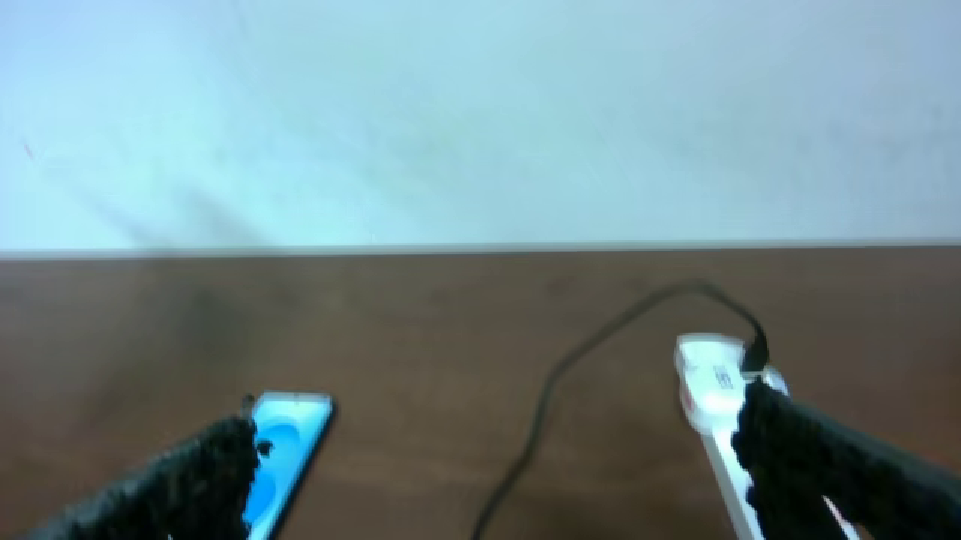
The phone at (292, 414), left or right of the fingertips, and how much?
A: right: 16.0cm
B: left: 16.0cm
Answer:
B
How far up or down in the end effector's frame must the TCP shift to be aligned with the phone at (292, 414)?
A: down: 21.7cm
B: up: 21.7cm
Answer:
A
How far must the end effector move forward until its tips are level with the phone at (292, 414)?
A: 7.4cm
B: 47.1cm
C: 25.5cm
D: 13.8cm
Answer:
C
